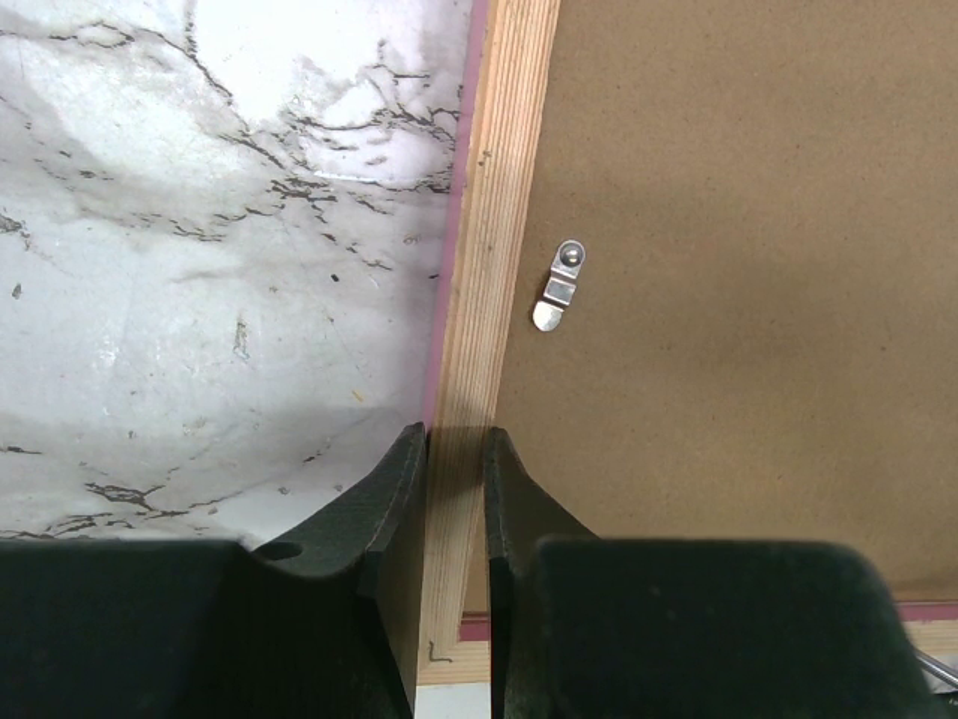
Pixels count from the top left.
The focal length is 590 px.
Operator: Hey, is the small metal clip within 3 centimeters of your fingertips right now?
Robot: no
